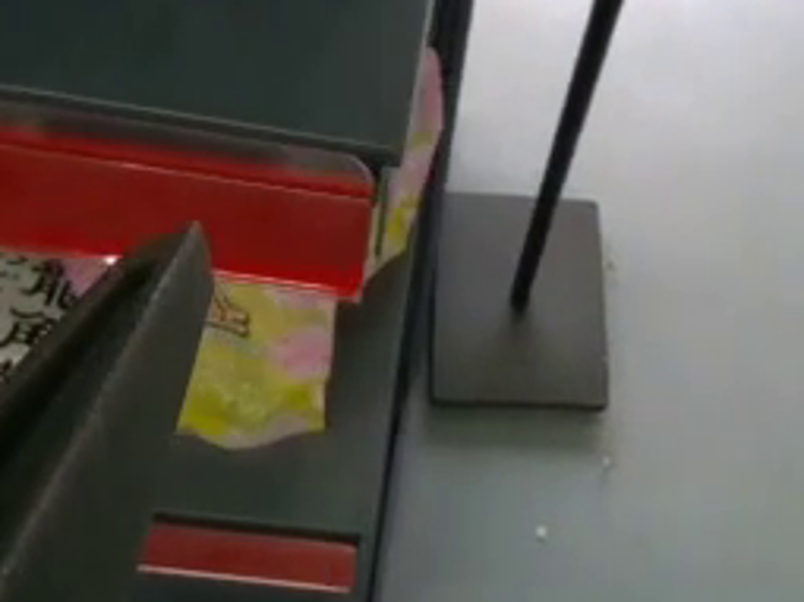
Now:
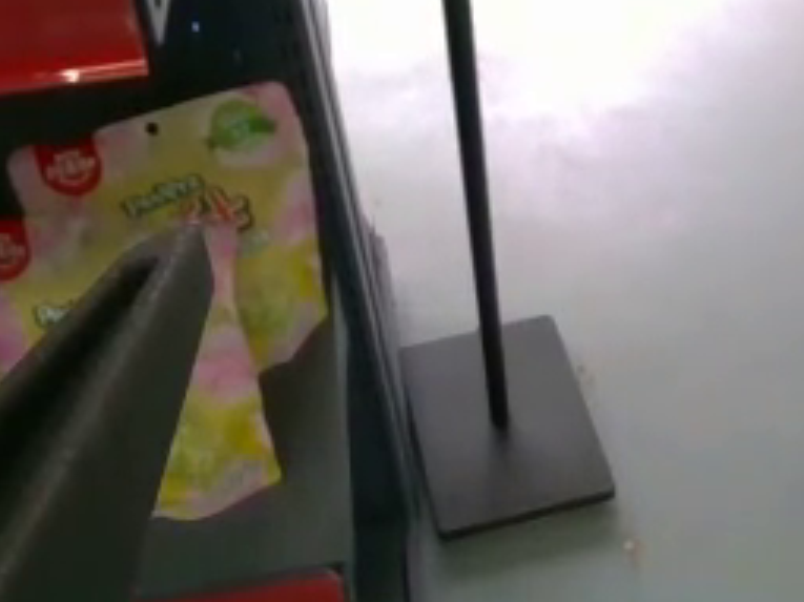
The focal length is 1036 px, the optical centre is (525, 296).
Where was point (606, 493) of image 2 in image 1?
[600, 404]
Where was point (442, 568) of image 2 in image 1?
[425, 429]
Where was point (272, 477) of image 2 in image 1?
[317, 426]
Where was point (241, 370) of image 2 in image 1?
[319, 354]
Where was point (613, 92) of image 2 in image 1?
out of view
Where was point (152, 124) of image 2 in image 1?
hidden
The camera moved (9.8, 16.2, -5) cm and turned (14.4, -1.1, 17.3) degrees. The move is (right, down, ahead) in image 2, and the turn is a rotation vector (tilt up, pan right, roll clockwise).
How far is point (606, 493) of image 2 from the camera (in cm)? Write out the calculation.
In image 1: (600, 404)
Lens distortion: small
Corrected for the turn = (600, 404) rotated by (-14.4, 1.1, -17.3) degrees = (696, 644)
Shift in y = 644 - 493 = 151 px
Pixels from centre = 644 - 296 = 348 px
Depth = (focal length * move down - pixels from centre * move ahead) / shift = (1036 * 16.2 - 348 * (-5)) / 151 = (16783.2 - (-1740)) / 151 = 18523.2 / 151 = 122.7 cm
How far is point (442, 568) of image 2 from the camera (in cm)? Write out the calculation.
In image 1: (425, 429)
Lens distortion: small
Corrected for the turn = (425, 429) rotated by (-14.4, 1.1, -17.3) degrees = (527, 727)
Shift in y = 727 - 568 = 159 px
Pixels from centre = 727 - 296 = 431 px
Depth = (focal length * move down - pixels from centre * move ahead) / shift = (1036 * 16.2 - 431 * (-5)) / 159 = (16783.2 - (-2155)) / 159 = 18938.2 / 159 = 119.1 cm
